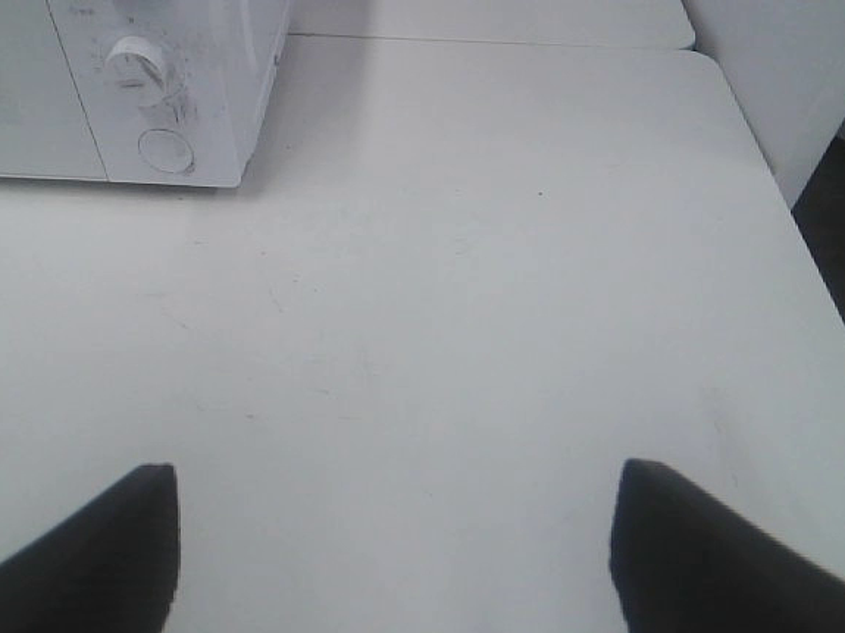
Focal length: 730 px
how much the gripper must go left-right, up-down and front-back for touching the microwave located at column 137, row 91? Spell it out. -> Left by one hundred forty-eight millimetres, up by forty-four millimetres and forward by three hundred sixty-five millimetres.
